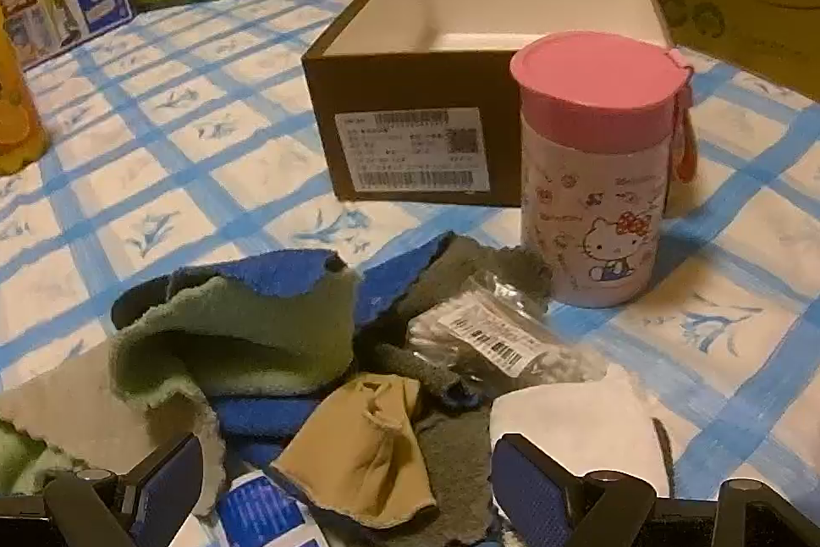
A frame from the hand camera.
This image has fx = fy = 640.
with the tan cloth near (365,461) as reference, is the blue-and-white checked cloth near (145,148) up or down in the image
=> up
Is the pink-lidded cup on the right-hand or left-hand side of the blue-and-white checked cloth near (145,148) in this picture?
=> right
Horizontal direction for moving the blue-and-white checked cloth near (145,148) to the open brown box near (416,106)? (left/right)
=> right
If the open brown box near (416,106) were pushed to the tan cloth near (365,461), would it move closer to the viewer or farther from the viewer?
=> closer
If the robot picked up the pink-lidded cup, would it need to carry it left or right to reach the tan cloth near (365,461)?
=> left
